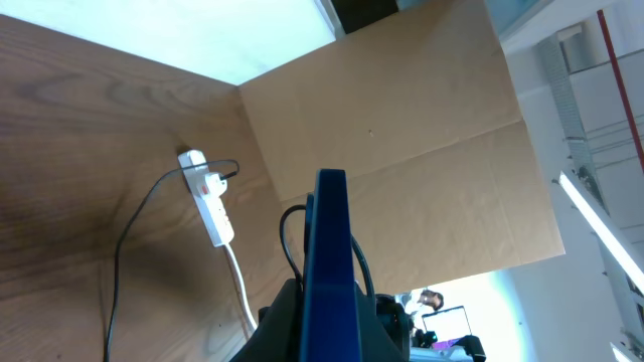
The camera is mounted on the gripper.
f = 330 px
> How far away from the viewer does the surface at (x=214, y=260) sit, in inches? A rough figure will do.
26 in
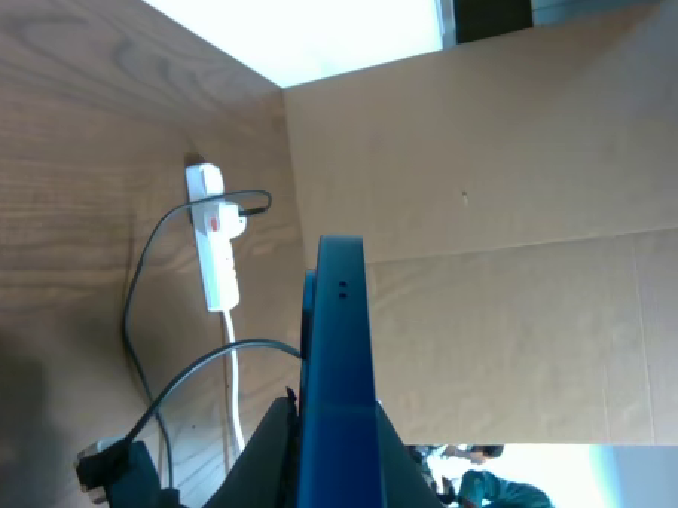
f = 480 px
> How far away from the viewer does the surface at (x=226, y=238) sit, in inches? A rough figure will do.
26 in
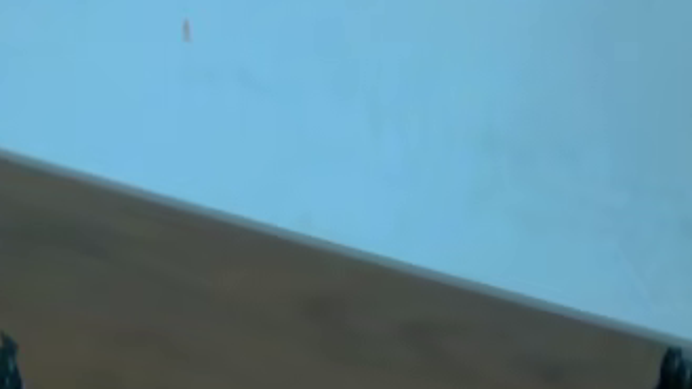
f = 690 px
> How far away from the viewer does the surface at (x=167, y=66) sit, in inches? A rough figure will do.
24 in
